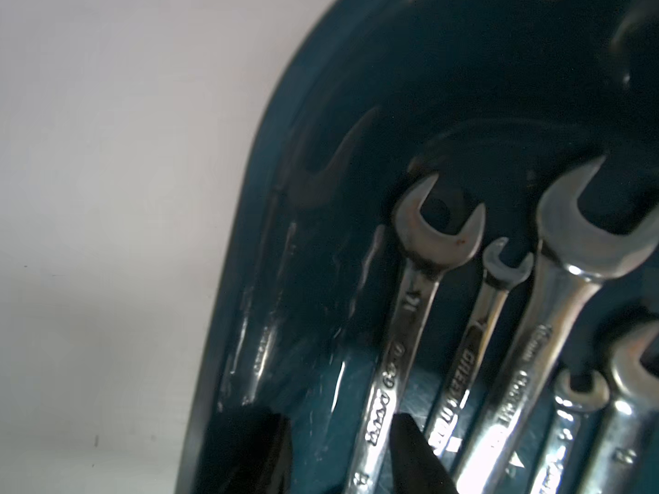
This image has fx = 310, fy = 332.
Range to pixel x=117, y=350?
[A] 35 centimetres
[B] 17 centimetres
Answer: B
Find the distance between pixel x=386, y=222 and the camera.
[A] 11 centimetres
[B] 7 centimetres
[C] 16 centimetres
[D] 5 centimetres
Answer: A
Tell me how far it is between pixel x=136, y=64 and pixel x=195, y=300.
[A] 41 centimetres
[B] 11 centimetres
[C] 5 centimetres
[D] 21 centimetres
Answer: B
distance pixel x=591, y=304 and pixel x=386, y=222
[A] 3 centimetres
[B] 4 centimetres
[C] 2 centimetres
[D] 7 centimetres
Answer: D
